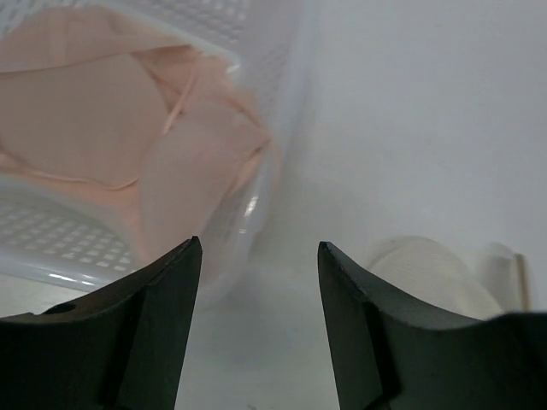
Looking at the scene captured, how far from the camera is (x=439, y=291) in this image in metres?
0.38

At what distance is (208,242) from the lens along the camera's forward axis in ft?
0.83

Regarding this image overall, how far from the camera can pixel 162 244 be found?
282 millimetres

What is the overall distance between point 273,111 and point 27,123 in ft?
0.69

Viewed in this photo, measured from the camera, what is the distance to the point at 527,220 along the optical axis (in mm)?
416

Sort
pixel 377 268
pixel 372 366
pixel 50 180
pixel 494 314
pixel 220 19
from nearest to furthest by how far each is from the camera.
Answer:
pixel 372 366 < pixel 50 180 < pixel 220 19 < pixel 377 268 < pixel 494 314

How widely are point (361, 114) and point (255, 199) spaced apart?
0.641 feet

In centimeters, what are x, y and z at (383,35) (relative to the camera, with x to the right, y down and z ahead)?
(12.5, -19.4, 37.4)

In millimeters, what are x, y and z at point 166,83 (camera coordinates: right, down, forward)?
(-98, -115, 308)

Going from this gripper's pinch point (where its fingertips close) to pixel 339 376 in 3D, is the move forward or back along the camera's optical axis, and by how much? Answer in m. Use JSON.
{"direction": "back", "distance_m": 0.043}

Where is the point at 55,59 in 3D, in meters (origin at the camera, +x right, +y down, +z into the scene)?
(-0.188, -0.128, 0.286)

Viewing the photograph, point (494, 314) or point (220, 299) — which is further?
point (494, 314)

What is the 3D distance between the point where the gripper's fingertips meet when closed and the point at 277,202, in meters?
0.19

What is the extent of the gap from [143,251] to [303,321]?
0.17 m

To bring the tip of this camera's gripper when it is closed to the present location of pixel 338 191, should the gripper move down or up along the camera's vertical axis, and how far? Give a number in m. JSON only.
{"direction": "up", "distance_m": 0.034}

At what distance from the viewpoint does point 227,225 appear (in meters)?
0.24

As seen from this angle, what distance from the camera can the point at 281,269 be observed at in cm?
33.2

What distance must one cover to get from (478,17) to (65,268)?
0.54m

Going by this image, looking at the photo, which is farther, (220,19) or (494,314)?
(494,314)

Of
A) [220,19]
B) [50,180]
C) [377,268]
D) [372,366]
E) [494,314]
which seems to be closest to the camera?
[372,366]

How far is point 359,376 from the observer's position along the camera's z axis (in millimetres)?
82

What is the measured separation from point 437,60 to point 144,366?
43.8cm

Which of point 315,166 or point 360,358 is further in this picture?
point 315,166

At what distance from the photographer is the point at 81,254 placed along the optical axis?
28.8 cm

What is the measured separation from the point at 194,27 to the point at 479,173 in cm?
36.0

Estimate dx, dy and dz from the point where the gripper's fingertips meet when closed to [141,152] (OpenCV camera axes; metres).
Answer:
(-0.112, -0.067, 0.151)

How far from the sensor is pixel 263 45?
0.30 metres
